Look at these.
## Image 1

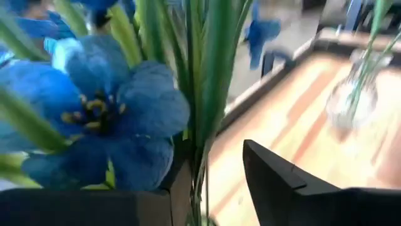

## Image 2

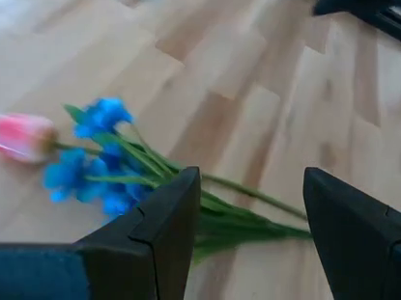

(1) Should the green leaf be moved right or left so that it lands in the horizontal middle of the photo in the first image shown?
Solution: Right
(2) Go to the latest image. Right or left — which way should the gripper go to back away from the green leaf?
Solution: Right
